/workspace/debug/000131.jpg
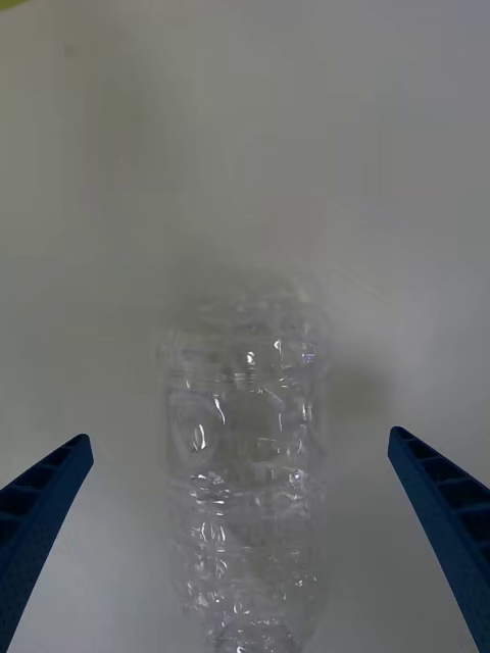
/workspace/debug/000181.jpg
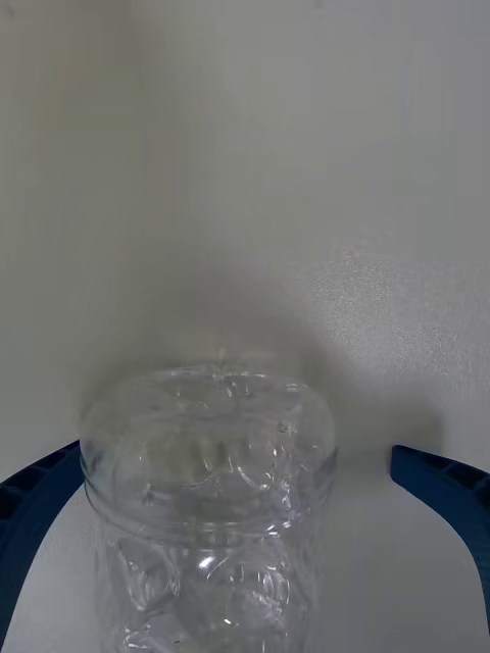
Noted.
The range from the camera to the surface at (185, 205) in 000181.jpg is 12.4 centimeters.
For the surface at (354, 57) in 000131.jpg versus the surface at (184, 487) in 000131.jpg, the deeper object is the surface at (184, 487) in 000131.jpg.
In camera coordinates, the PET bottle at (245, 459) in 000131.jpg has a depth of 16.8 centimeters.
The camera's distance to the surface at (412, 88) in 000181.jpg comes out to 11.9 centimeters.
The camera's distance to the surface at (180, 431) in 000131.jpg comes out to 17.3 centimeters.
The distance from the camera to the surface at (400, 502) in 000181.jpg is 13.6 centimeters.
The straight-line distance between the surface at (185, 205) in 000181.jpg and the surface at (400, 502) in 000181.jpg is 12.2 centimeters.
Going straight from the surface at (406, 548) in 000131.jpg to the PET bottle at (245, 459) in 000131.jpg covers 8.0 centimeters.
